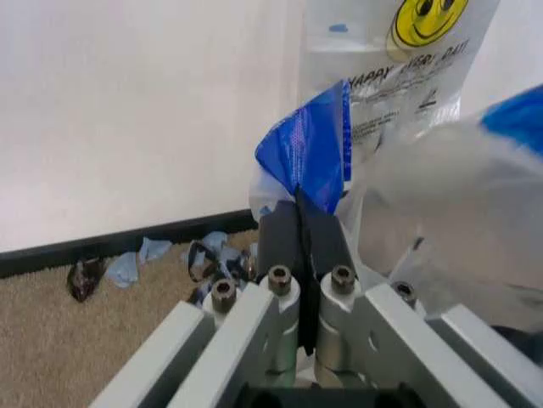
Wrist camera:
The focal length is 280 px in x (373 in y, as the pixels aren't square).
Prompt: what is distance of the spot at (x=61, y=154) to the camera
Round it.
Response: 0.37 metres

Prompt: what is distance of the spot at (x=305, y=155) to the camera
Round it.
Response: 0.14 metres

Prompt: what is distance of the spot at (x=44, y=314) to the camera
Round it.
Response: 0.46 metres

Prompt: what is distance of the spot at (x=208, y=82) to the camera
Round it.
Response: 0.36 metres

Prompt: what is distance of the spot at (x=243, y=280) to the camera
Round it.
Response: 0.53 metres

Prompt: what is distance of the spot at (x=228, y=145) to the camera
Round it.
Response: 0.44 metres

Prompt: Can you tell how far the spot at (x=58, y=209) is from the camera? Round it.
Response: 0.43 metres

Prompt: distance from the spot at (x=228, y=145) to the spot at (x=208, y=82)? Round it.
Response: 0.09 metres

